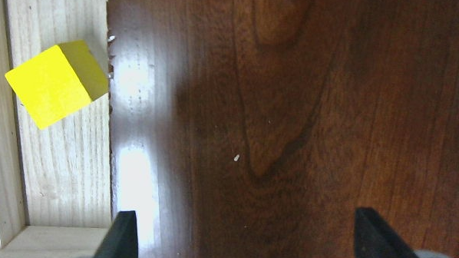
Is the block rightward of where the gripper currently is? no
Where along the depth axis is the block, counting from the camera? 26.4 cm
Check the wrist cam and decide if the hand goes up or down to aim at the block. up
